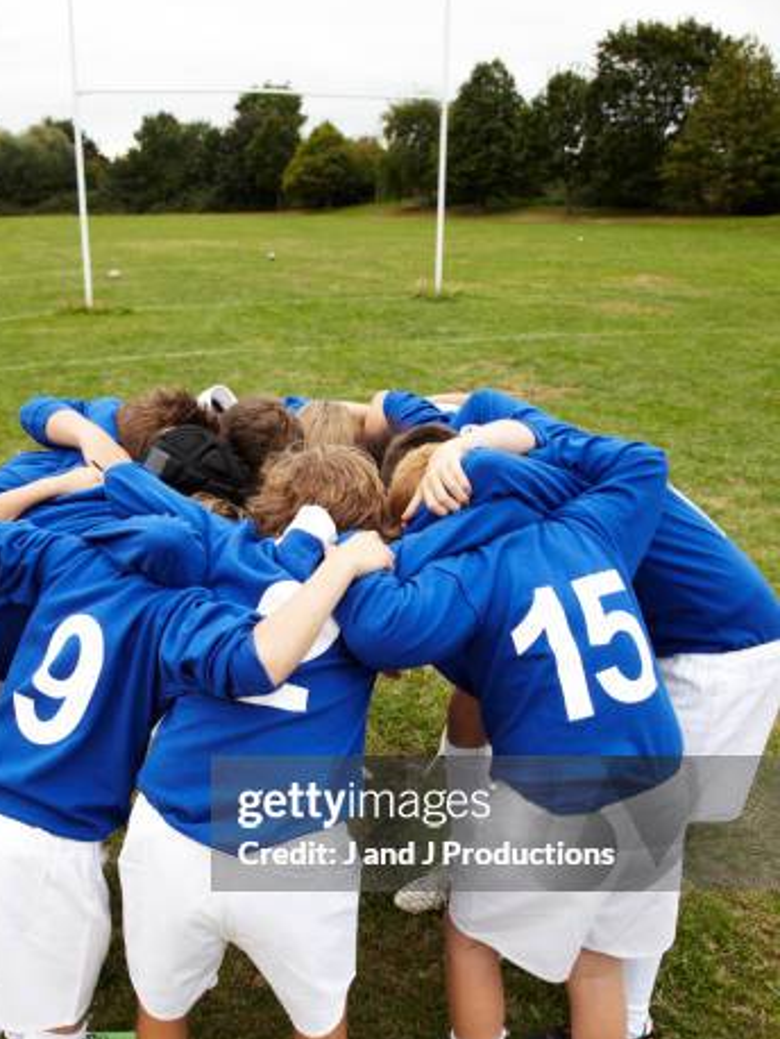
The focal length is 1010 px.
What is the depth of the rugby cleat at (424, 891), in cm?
294.5
